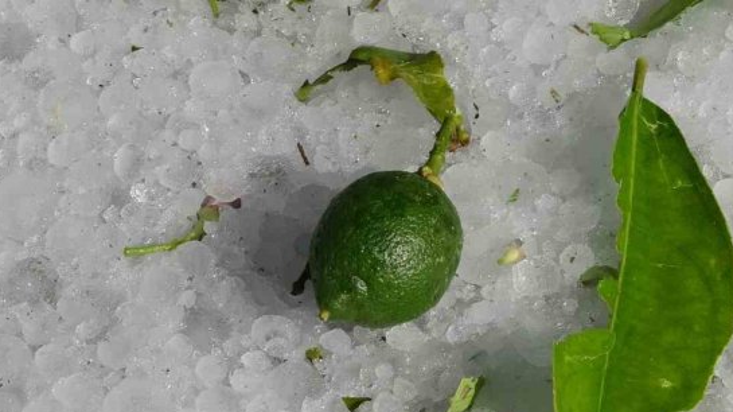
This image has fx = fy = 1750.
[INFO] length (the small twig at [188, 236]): 3 centimeters
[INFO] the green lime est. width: 4 centimeters
